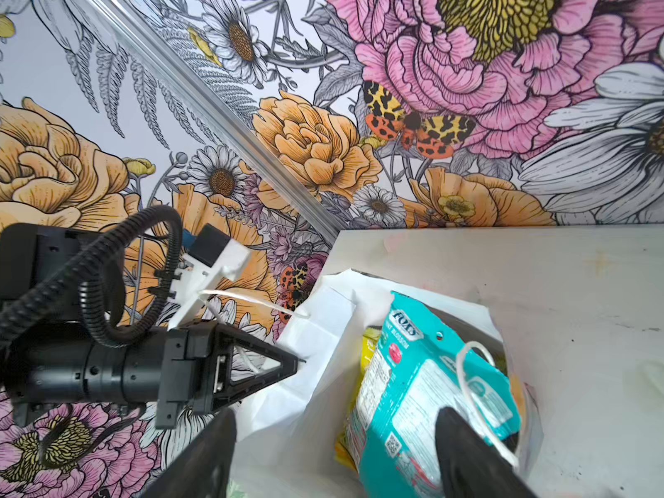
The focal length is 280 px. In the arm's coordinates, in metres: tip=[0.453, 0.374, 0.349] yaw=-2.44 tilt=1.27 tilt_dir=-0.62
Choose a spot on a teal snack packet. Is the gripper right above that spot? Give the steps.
Teal snack packet: pixel (411, 384)
Spot straight below the gripper: (533, 490)
Error right in the picture ~ -0.034 m
Error up in the picture ~ 0.055 m
Picture right, in the arm's axes = (cos(yaw), sin(yaw)) = (cos(-2.44), sin(-2.44)) = (-0.764, -0.645)
Picture up, in the arm's axes = (-sin(yaw), cos(yaw)) = (0.645, -0.764)
Move = error right * picture right + error up * picture up = -0.034 * (-0.764, -0.645) + 0.055 * (0.645, -0.764) = (0.061, -0.020) m
Goal = tip + move = (0.453, 0.374) + (0.061, -0.020) = (0.514, 0.354) m
Length of the move = sqrt(0.061**2 + (-0.020)**2) = 0.064 m
Lined up (within 0.02 m)? 0.064 >= 0.02, so no
